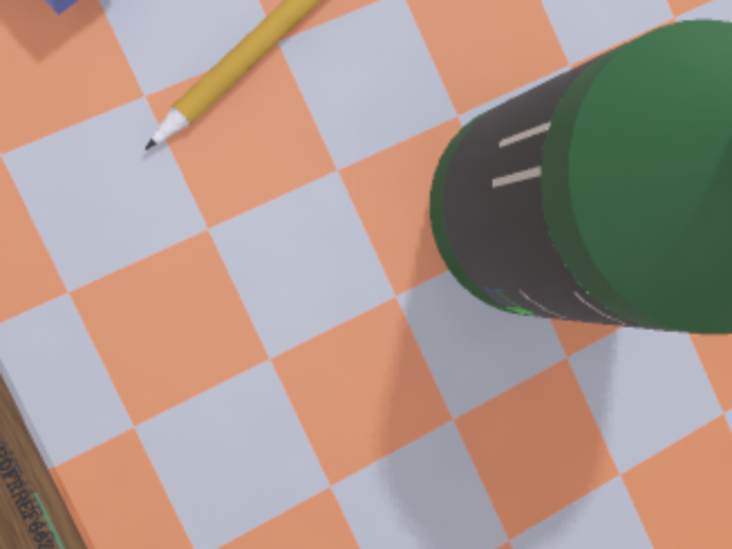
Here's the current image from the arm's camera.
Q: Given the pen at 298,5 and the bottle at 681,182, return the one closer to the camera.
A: bottle
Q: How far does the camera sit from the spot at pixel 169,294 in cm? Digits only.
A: 28.6
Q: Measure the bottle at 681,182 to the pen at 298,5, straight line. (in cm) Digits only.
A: 14.2
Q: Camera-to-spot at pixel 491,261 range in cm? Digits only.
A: 25.9
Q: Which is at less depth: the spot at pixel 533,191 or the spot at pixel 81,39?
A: spot at pixel 533,191
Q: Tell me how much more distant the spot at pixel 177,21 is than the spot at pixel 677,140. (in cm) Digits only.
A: 10.4
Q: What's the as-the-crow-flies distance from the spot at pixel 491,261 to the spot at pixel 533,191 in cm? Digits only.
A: 4.5
